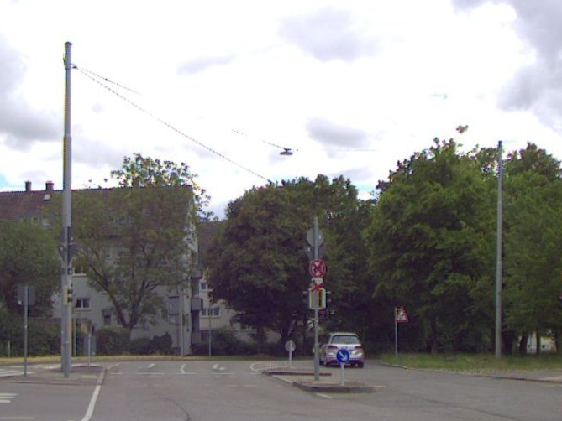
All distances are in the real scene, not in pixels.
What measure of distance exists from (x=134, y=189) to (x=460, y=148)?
22.9 meters

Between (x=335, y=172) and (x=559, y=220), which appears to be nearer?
(x=559, y=220)

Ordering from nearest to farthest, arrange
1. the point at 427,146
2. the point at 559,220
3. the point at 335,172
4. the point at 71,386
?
the point at 71,386 < the point at 559,220 < the point at 427,146 < the point at 335,172

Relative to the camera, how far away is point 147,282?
206 ft

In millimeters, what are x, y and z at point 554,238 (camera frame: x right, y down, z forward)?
(11866, 1310, 38568)

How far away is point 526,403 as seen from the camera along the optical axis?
19.2 m

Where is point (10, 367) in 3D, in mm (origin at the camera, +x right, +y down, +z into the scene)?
(-9195, 5087, 26893)

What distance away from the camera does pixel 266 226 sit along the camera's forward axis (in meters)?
57.0

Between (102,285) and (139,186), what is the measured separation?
893cm

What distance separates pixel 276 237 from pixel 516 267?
63.9ft

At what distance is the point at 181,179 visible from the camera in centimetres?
6331

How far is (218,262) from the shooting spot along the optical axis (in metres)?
55.0

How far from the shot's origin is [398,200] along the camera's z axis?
46.5 meters

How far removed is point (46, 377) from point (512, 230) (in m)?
24.6

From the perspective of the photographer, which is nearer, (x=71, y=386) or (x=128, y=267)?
(x=71, y=386)

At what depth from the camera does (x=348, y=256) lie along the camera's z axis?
230 ft

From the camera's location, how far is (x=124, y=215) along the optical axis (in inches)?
2691

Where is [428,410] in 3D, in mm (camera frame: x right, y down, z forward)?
(3058, 4054, 17587)

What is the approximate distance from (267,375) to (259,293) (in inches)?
1398

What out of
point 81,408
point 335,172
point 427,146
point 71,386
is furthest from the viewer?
point 335,172

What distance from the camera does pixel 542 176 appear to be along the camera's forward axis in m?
50.1

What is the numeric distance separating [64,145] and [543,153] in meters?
35.9

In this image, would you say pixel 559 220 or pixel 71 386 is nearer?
pixel 71 386
